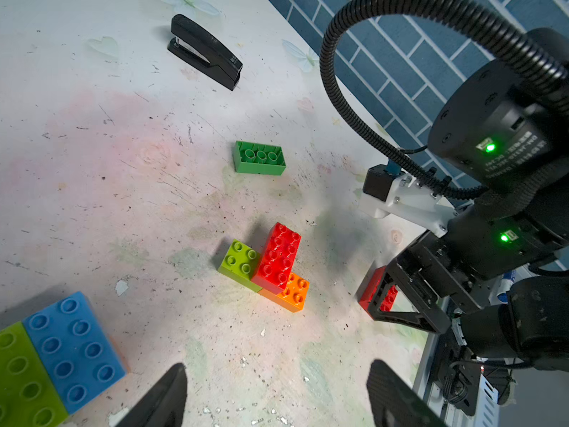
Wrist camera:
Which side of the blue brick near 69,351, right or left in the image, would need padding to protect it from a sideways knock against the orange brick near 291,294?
right
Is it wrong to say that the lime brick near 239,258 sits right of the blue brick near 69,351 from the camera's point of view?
no
